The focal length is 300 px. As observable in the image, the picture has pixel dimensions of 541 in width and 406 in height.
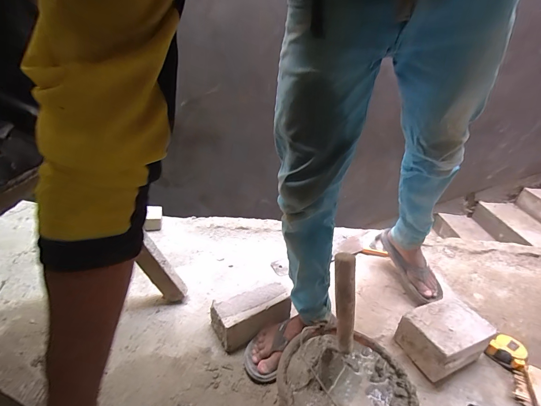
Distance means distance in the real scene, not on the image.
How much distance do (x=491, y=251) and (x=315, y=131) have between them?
1088 millimetres

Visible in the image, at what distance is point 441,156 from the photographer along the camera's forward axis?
599mm

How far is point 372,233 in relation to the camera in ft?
3.716

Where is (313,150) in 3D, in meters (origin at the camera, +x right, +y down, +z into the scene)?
(0.072, -0.089, 0.500)

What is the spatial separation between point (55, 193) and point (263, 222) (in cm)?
96.7

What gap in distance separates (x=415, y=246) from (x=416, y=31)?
63.1cm

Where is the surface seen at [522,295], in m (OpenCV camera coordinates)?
(0.834, 0.307, 0.977)

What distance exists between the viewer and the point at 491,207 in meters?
2.169

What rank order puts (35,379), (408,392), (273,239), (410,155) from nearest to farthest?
(35,379) < (408,392) < (410,155) < (273,239)

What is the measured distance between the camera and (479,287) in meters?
1.003

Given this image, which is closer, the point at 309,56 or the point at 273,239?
the point at 309,56

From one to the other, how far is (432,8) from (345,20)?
0.127m

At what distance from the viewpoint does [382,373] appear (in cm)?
56.5

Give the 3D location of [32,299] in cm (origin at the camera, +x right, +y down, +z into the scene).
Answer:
(-63.1, 25.7, 78.3)

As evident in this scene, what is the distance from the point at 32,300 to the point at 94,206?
0.777 m

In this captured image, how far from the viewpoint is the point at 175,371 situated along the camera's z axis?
677 mm

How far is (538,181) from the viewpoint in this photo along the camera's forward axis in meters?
2.094

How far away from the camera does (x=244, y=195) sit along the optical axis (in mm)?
2387

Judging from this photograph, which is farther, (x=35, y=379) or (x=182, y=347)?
(x=182, y=347)

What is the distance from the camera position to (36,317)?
28.78 inches

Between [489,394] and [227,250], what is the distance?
2.651ft

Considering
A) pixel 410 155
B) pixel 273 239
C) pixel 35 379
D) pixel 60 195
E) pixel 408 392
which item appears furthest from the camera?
pixel 273 239

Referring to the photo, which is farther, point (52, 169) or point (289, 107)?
point (289, 107)
